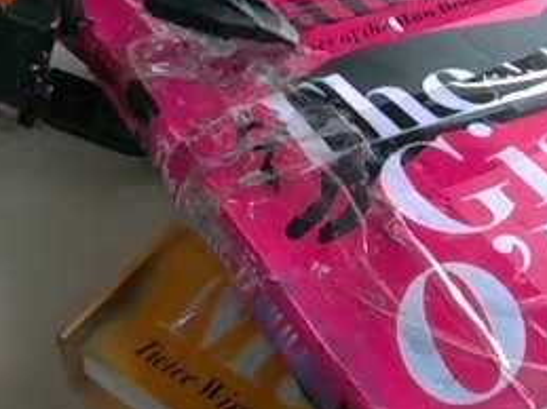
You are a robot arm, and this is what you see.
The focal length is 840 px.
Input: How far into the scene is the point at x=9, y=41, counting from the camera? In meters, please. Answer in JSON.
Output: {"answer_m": 0.234}
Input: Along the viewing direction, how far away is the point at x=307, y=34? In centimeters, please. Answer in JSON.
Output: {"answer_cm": 25.6}
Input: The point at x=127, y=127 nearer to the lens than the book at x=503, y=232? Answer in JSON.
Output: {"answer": false}
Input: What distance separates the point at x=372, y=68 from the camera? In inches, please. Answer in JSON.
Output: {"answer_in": 9.6}
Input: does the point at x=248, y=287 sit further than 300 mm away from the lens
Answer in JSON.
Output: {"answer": false}
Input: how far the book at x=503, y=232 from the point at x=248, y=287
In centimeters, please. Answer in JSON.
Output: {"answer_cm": 6.1}
